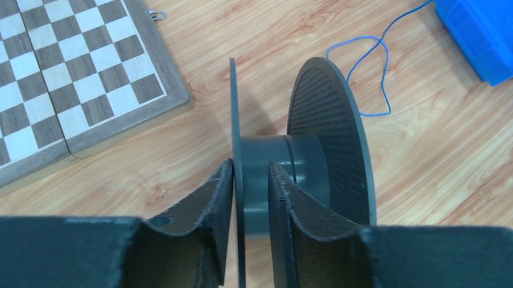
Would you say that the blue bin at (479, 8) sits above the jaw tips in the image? yes
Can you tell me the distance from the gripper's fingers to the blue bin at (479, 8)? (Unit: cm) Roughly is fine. approximately 38 cm
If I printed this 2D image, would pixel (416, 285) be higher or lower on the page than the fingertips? lower
